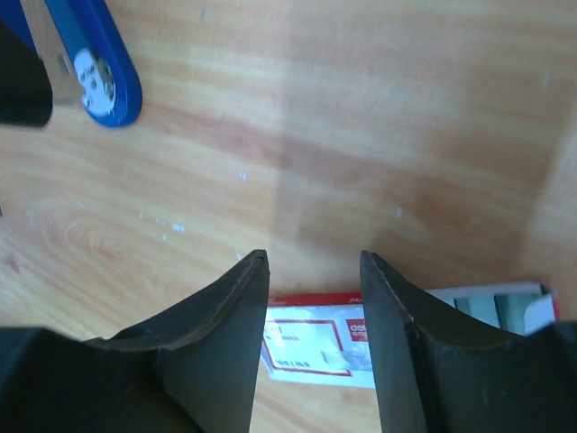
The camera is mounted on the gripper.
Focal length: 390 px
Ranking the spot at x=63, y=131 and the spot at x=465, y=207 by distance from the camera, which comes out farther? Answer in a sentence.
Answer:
My answer is the spot at x=63, y=131.
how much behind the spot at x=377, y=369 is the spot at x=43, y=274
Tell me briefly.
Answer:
Approximately 16.6 centimeters.
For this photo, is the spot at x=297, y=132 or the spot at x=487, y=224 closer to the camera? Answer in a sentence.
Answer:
The nearer one is the spot at x=487, y=224.
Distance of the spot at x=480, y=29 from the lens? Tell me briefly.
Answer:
Around 10.5 centimeters.
